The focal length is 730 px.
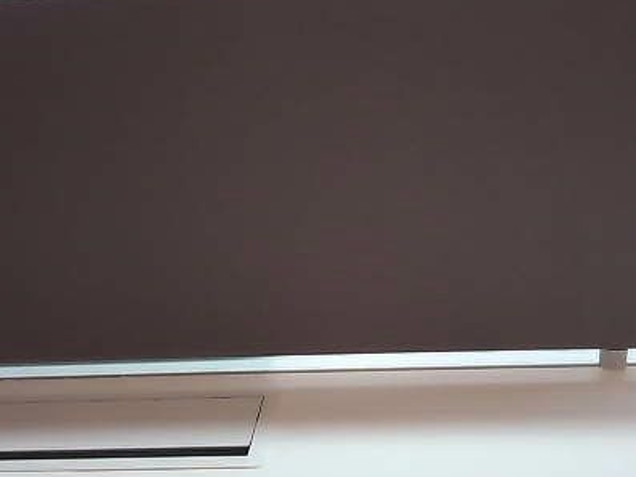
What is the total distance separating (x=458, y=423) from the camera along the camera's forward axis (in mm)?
588

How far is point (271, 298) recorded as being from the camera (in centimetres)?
65.8

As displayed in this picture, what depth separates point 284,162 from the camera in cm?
61.4

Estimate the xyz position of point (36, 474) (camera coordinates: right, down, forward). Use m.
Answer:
(-0.213, 0.179, 0.551)

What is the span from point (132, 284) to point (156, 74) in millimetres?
190

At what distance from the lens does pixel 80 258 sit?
65.6 cm

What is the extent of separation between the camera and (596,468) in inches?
20.55

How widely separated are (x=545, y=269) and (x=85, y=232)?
0.405 m

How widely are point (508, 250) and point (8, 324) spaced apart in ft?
1.517

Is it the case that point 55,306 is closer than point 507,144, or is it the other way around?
point 507,144

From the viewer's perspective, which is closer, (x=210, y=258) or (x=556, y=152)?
(x=556, y=152)

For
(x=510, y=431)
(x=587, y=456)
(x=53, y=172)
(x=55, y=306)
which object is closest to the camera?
(x=587, y=456)

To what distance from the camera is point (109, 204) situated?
637 mm

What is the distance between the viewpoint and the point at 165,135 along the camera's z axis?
61.2cm

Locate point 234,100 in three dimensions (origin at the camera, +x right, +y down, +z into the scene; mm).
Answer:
(-68, -113, 599)

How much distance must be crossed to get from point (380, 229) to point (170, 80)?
21.3cm

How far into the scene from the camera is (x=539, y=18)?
56.5cm

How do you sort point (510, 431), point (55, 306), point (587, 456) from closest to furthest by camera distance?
point (587, 456), point (510, 431), point (55, 306)

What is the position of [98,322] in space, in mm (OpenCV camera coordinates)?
(-204, 78, 678)

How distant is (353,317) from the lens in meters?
0.660

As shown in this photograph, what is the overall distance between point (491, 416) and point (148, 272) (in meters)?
0.324

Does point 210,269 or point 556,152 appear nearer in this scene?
point 556,152

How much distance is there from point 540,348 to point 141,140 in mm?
398
